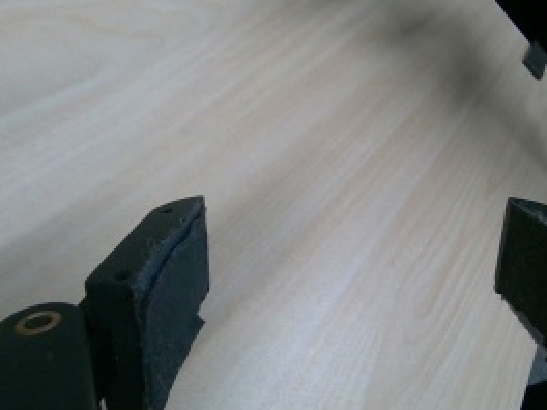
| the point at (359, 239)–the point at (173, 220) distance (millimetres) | 120 |
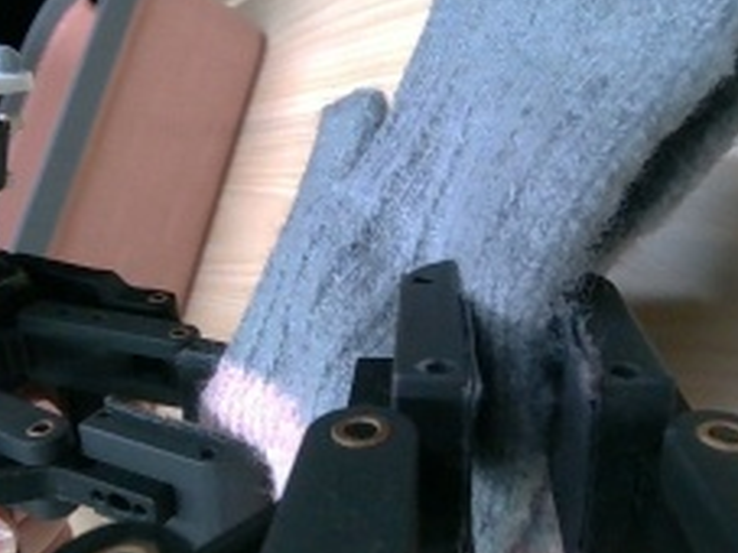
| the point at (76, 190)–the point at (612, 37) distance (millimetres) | 305 |
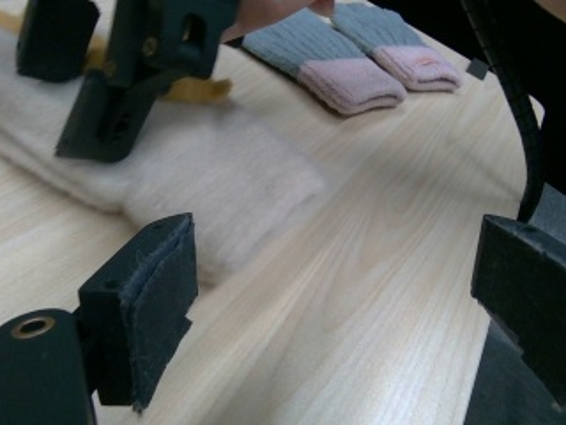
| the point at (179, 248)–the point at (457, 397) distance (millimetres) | 144 |
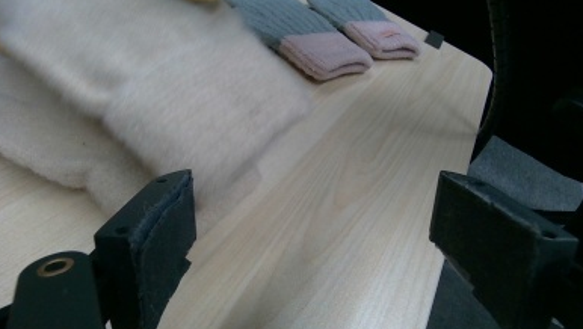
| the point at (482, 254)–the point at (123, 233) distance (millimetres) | 82 |
